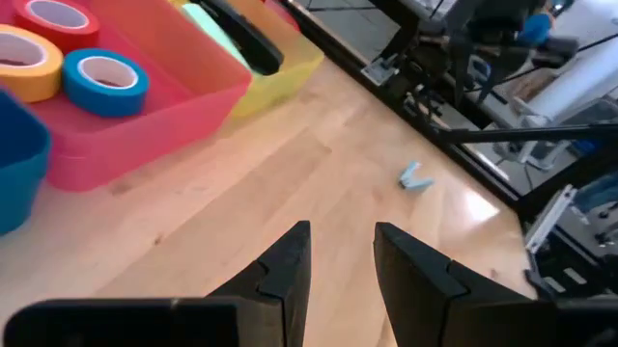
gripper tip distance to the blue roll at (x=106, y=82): 11 inches
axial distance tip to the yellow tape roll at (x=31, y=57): 7 inches
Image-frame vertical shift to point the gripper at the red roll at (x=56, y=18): Up
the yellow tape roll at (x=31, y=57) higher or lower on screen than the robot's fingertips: Higher
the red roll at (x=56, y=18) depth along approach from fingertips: 9 inches
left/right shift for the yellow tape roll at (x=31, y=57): Left by 9 inches
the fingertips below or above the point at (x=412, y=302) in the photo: Above
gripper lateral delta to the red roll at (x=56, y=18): Left by 10 inches
